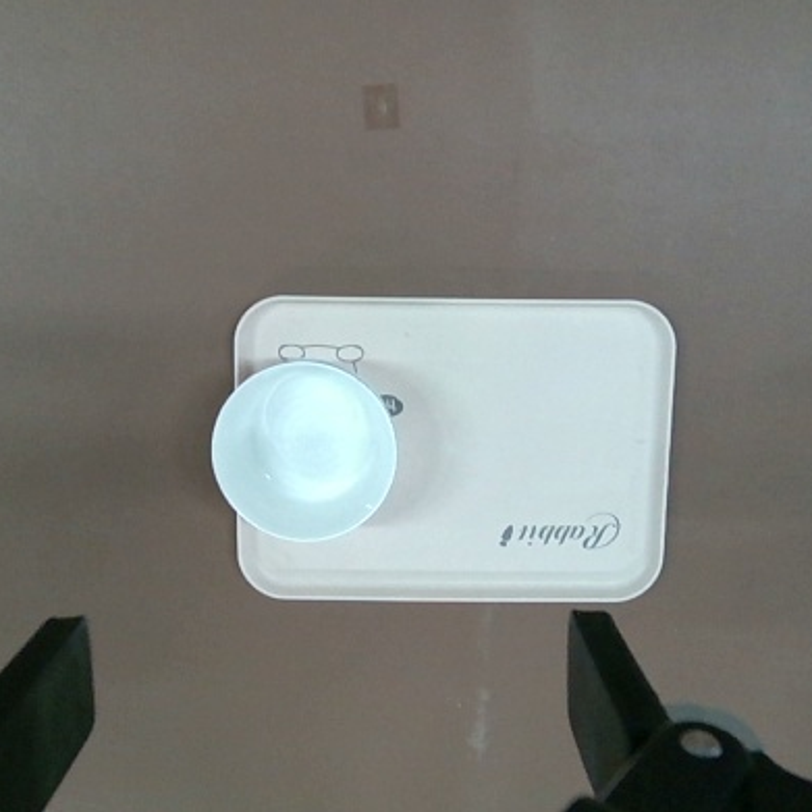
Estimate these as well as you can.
Report the distance the white bowl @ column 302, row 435 lies ahead of the fingertips along the gripper's heading. -> 39.2 centimeters
is the white bowl more right than the gripper fingers
True or false? -> false
